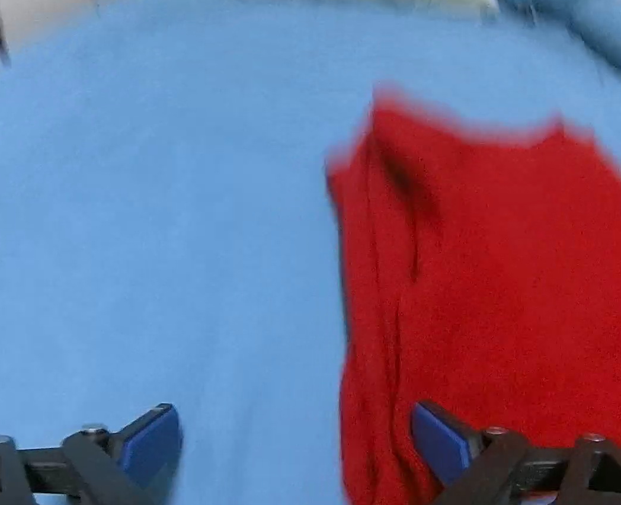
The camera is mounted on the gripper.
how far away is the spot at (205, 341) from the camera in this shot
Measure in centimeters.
Estimated at 15.9 cm.

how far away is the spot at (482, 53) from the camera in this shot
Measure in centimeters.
Estimated at 56.5 cm.

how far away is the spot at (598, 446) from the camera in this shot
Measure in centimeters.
Estimated at 7.8 cm.

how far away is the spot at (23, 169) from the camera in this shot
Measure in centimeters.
Estimated at 25.1 cm.

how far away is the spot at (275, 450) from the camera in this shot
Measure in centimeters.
Estimated at 12.8 cm.

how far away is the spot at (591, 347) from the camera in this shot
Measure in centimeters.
Estimated at 15.9 cm.

